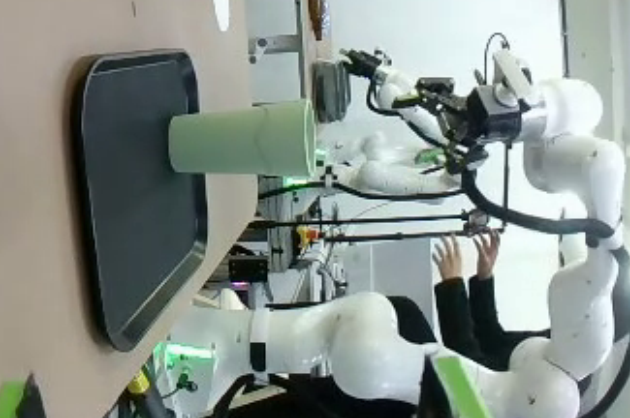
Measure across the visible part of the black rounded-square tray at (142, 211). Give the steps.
Real span: about 26.5 cm
Edge pixels: (131, 55), (152, 323)
Apparent span = sqrt((152 - 131)^2 + (323 - 55)^2) = 269 px
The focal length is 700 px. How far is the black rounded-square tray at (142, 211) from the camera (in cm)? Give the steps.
Distance = focal length * real span / apparent span = 700 * 26.5 / 269 = 69.0 cm
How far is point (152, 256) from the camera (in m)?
0.717
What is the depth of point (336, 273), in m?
2.873
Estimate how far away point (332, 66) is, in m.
2.670
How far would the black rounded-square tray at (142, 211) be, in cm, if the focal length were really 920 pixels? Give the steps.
Distance = focal length * real span / apparent span = 920 * 26.5 / 269 = 90.6 cm
